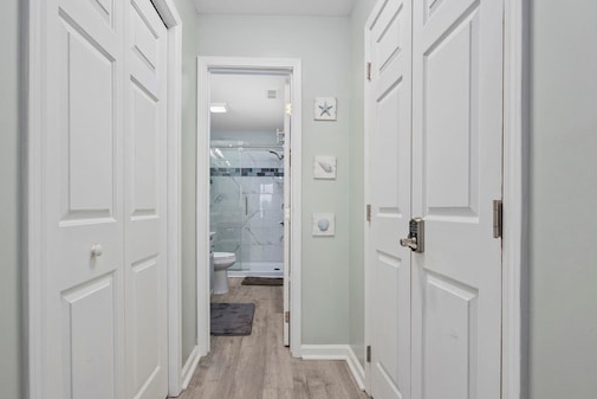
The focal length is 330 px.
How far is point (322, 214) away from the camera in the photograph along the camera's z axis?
2400 millimetres

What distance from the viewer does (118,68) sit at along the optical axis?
119 cm

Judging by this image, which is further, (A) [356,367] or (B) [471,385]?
(A) [356,367]

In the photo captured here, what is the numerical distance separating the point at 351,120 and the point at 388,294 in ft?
4.18

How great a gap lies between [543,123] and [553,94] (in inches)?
2.4

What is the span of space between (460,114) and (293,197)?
1.44 meters

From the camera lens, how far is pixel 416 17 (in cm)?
136

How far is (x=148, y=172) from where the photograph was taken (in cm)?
150

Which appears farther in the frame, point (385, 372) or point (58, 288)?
point (385, 372)

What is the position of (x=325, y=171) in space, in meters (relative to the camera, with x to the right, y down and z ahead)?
(0.19, -0.20, 2.41)

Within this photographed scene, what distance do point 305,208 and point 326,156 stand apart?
403 millimetres

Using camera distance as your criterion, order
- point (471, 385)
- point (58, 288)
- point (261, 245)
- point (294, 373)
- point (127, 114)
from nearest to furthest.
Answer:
point (58, 288) < point (471, 385) < point (127, 114) < point (294, 373) < point (261, 245)

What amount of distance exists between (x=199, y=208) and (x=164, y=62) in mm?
953

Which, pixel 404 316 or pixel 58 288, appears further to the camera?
pixel 404 316

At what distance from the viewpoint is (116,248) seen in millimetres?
1150

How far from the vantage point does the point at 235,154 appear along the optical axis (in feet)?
17.8

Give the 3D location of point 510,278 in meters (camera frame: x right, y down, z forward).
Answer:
(0.48, 0.18, 0.81)

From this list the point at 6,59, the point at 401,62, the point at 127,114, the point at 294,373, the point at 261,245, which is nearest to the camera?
the point at 6,59

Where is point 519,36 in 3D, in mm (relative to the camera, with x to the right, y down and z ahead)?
(488, -362, 797)

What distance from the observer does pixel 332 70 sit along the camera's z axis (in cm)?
246

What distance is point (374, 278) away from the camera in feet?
6.05

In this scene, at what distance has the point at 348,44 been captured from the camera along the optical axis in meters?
2.50

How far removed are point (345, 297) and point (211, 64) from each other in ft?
6.32
